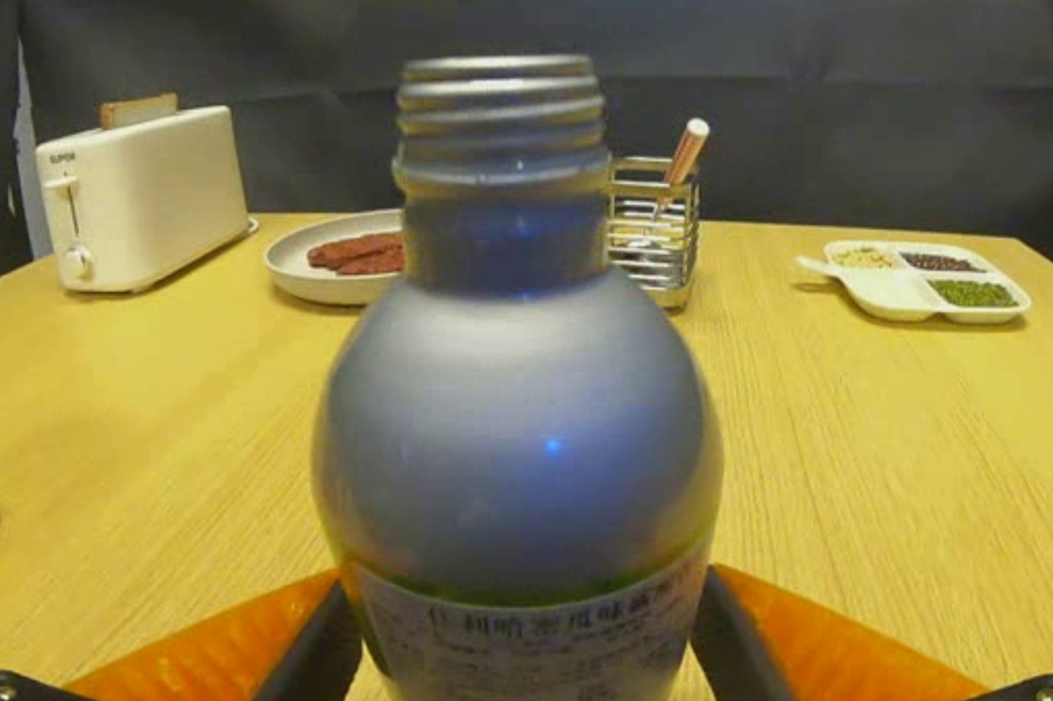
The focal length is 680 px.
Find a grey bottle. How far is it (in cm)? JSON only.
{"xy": [518, 462], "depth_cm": 8.6}
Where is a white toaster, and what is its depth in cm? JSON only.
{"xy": [141, 183], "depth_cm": 54.3}
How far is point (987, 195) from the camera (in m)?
0.649
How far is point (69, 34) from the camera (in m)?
0.846
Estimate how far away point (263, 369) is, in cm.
41.1
